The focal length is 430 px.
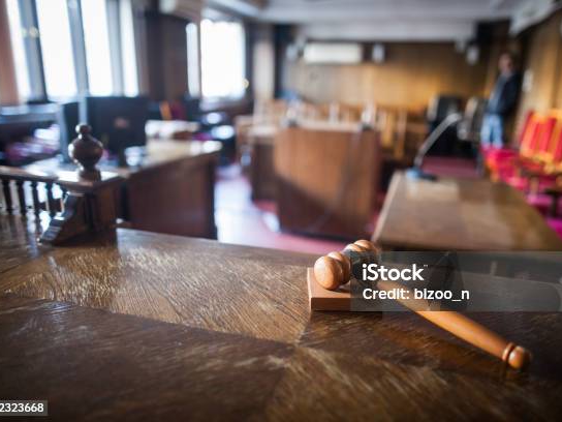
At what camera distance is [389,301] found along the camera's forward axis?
0.92m

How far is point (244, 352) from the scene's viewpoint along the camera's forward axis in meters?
0.77

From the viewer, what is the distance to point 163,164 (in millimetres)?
2822

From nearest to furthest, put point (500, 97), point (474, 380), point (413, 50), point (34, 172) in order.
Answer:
point (474, 380), point (34, 172), point (500, 97), point (413, 50)

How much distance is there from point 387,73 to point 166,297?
33.6ft

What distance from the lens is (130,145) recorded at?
2807mm

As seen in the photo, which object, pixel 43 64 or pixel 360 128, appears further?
pixel 43 64

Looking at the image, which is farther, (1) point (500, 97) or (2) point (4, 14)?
(1) point (500, 97)

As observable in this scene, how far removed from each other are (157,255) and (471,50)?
997cm

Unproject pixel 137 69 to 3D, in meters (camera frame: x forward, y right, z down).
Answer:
(6.70, -2.21, -2.18)

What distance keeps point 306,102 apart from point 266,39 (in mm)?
1748

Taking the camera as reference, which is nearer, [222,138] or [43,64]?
[43,64]

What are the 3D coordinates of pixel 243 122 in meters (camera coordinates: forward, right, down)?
(6.84, -0.60, -1.40)

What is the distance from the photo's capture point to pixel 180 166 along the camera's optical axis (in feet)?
10.0

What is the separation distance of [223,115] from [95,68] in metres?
2.83

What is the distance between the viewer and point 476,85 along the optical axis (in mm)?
9663

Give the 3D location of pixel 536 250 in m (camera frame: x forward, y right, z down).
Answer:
(1.65, 1.00, 0.16)

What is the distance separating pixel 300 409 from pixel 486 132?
24.5ft

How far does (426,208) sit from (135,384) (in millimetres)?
1831

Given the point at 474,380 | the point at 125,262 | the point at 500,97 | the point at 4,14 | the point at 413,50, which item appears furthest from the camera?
the point at 413,50

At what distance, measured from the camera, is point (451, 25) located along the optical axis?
29.6 ft

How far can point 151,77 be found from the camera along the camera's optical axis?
23.2 ft

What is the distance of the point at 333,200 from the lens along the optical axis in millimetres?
4034
